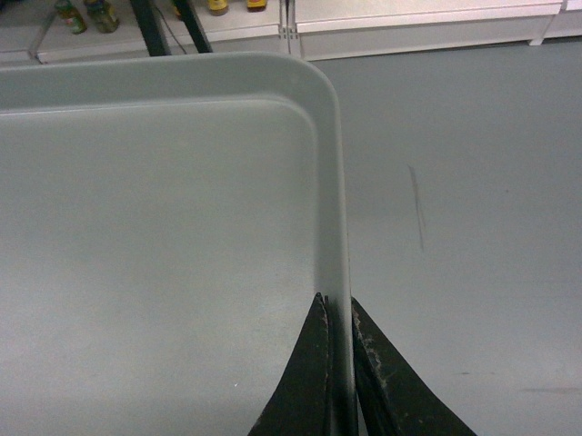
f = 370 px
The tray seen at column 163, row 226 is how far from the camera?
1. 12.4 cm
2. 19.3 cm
1.
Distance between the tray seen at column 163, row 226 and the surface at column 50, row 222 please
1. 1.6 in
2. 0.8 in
1.
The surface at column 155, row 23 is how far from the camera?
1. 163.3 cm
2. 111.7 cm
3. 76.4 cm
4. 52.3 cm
3.
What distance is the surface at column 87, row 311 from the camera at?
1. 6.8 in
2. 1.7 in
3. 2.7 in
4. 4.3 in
4.
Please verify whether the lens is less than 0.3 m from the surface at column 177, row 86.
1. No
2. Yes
2.
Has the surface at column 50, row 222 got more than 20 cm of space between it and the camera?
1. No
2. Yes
1.
